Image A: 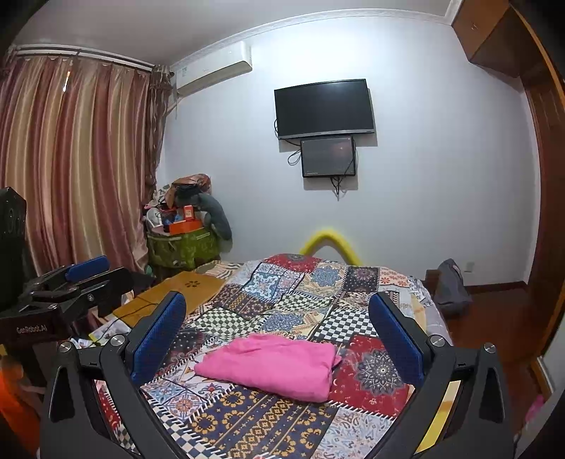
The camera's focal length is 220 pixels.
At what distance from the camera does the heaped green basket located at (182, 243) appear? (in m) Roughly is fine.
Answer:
Approx. 1.7 metres
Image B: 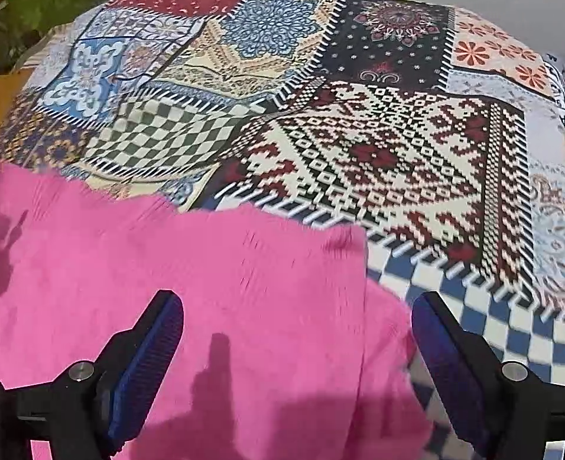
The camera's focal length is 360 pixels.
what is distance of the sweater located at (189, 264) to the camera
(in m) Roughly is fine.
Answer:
Approx. 0.2 metres
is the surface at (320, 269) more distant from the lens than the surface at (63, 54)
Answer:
No
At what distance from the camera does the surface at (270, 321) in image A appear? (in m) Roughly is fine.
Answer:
Approx. 0.6 metres
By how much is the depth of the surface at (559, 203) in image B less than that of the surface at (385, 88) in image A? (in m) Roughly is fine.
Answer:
1.0 metres
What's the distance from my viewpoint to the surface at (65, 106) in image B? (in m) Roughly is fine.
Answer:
Approx. 0.4 metres
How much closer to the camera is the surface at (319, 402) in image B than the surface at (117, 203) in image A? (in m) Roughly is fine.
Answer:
1.4 metres
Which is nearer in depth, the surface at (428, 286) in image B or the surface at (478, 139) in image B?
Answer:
The surface at (428, 286) in image B
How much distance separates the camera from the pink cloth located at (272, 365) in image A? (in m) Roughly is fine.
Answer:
Approx. 0.4 metres
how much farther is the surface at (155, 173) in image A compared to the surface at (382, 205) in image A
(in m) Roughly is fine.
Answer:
Approx. 0.6 metres
